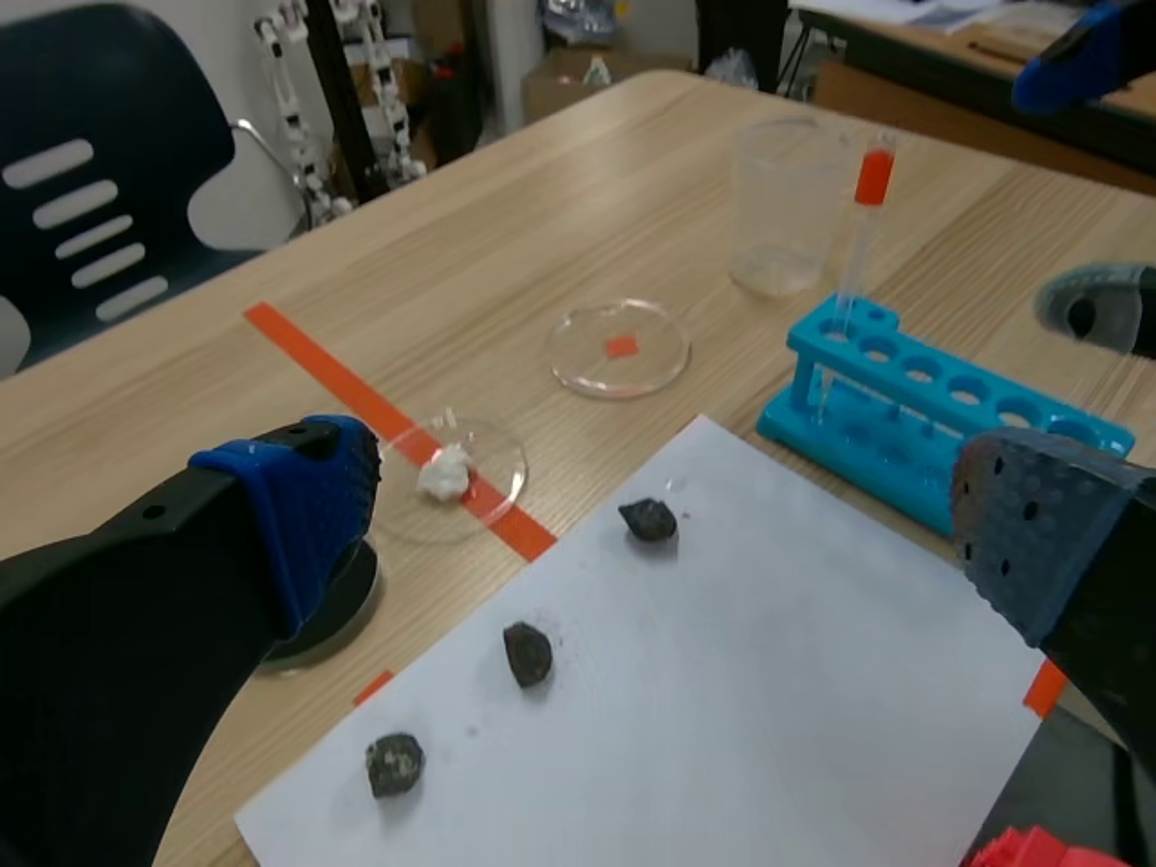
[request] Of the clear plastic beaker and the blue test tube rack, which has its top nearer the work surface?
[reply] It's the blue test tube rack.
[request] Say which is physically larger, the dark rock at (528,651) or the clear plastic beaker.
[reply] my pick is the clear plastic beaker
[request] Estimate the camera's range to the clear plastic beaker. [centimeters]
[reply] About 41.7 cm.
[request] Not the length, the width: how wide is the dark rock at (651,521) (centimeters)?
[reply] Probably around 2.2 cm.
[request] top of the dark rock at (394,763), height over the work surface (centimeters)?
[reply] Its top is 2.5 cm up.
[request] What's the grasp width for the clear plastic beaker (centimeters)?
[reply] 6.7 cm or so.
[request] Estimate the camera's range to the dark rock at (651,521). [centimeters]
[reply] Roughly 34.4 cm from the viewpoint.
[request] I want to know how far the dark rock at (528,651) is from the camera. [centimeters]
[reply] 29.8 cm or so.
